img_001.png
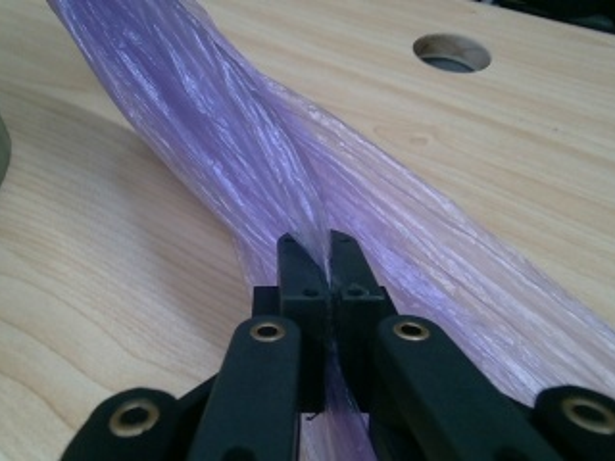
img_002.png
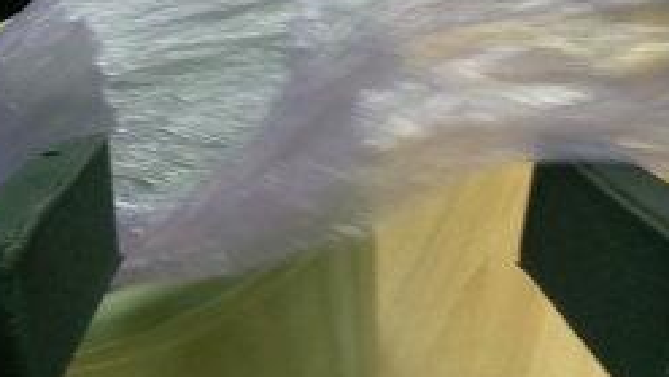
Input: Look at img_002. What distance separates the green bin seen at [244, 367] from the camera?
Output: roughly 18.9 cm
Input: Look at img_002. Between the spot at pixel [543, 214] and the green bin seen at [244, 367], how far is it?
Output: roughly 12.2 cm
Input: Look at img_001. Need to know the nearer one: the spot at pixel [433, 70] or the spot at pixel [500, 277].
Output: the spot at pixel [500, 277]
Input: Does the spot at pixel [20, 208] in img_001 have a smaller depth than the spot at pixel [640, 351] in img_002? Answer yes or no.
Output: no
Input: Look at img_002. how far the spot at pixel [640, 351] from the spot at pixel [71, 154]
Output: roughly 8.4 cm
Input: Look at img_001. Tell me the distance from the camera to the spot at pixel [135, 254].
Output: roughly 16.4 cm
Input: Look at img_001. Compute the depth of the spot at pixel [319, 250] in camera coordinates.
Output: roughly 9.8 cm
